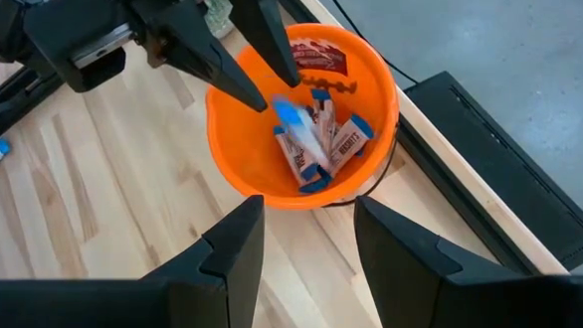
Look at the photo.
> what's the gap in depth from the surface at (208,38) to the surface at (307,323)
17.9 centimeters
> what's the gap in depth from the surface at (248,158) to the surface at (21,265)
16.0 centimeters
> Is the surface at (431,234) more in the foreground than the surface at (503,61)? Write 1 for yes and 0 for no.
1
